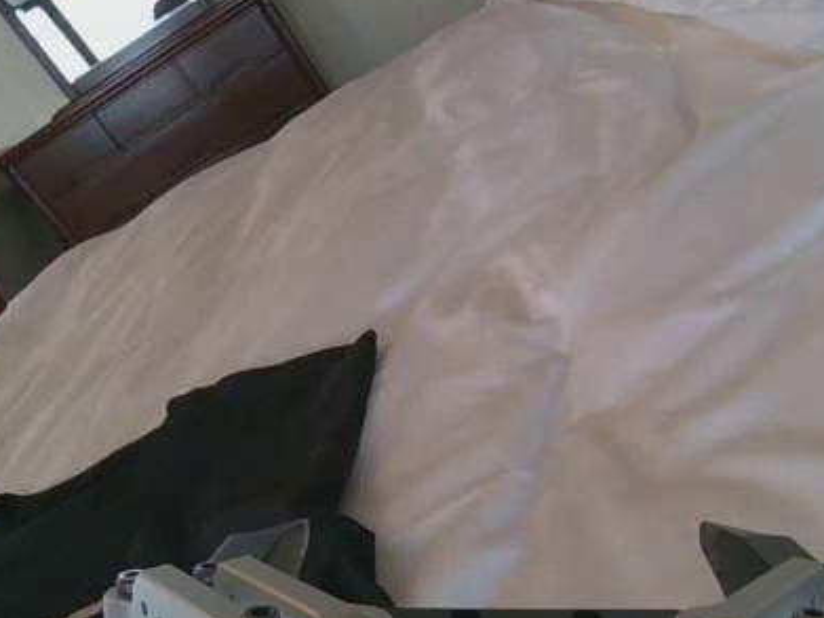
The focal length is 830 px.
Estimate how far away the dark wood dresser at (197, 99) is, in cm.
309.9
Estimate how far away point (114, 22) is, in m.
3.252
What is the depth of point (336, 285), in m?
0.685
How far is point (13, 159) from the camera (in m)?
2.983
